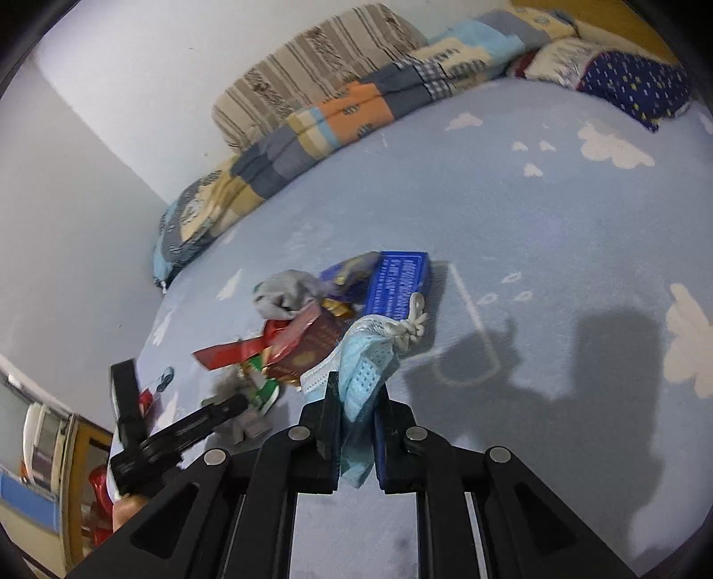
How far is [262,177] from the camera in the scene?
727mm

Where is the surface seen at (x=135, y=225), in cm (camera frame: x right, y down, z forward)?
(-96.9, -36.2, 90.0)

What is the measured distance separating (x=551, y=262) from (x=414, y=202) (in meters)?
0.206

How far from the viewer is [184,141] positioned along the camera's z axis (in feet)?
2.907

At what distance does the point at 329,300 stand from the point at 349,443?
0.165m

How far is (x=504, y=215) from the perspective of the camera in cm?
24.3

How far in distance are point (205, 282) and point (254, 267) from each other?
252 mm

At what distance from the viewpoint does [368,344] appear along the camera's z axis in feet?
0.304

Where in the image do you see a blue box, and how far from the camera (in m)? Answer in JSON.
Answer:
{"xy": [399, 286], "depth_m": 0.223}

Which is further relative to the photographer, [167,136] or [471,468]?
[167,136]

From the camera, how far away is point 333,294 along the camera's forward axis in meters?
0.241

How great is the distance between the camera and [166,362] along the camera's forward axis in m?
0.528

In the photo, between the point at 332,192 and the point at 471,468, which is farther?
the point at 332,192

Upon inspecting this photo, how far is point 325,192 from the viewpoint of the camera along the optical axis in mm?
536

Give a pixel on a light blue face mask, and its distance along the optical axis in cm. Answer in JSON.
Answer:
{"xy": [362, 369], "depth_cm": 9.0}

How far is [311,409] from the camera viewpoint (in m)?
0.092

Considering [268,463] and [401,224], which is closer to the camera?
[268,463]

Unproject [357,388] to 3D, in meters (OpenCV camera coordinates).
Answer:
(0.002, 0.028, 0.089)

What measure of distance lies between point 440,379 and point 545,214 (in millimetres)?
198
